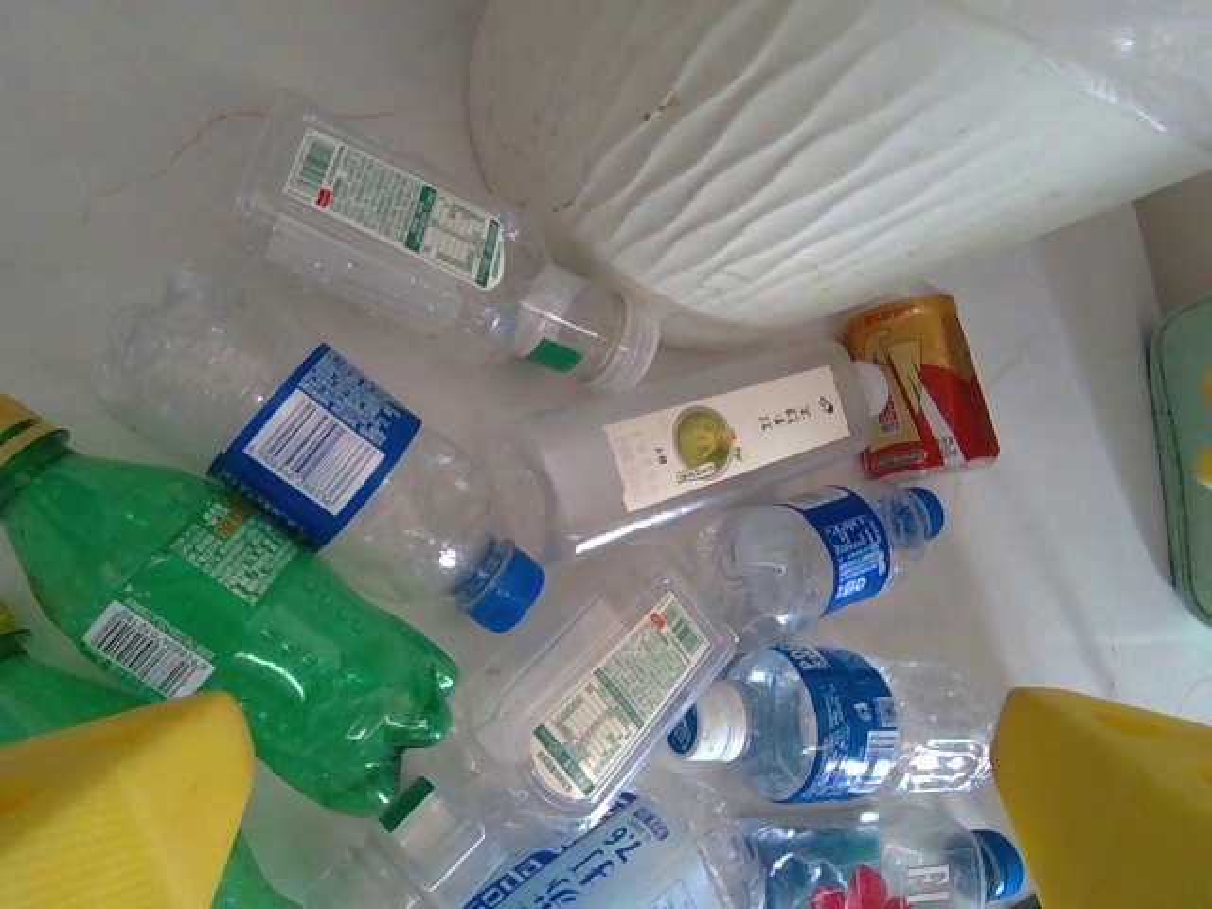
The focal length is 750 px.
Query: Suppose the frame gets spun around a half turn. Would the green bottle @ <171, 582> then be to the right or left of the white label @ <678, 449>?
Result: Right
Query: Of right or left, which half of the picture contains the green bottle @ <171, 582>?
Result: Left
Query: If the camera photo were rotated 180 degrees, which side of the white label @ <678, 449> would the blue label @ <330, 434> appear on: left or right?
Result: Right
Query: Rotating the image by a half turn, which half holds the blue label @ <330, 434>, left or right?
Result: Right
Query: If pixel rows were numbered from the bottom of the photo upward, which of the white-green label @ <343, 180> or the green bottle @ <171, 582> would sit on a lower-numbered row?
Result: The green bottle
